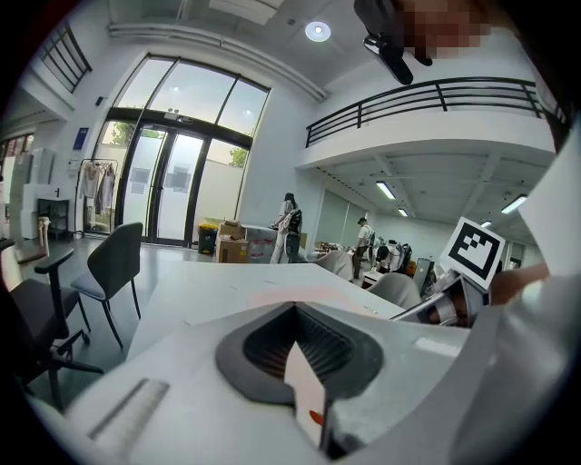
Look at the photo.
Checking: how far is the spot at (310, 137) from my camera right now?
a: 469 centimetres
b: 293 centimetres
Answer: b
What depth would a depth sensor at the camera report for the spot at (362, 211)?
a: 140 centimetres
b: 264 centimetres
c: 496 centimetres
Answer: c
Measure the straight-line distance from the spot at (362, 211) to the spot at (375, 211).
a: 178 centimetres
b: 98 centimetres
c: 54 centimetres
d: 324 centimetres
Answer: b
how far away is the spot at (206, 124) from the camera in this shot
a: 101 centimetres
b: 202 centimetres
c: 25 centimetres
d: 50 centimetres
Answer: b
